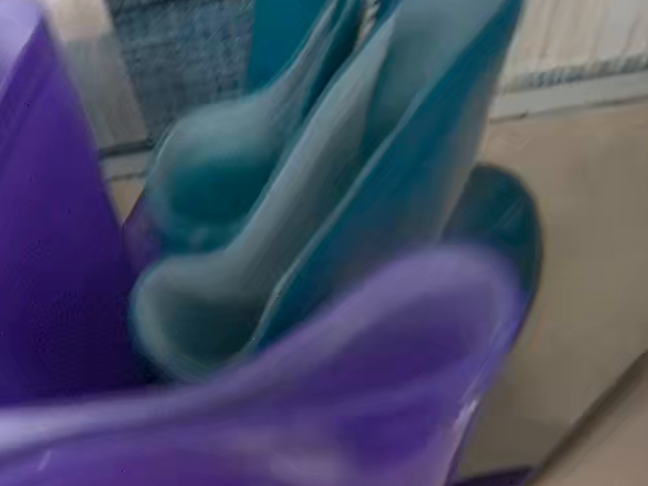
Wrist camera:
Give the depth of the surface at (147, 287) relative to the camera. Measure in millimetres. About 181 mm.
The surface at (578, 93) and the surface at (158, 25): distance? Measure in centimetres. Roughly 30.8 cm in a straight line.
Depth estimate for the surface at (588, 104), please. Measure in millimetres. Approximately 579 mm.
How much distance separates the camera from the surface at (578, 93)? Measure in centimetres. The depth is 58.6 cm.
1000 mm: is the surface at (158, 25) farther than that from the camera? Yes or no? No.
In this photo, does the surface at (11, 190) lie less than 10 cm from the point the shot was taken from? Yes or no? No.
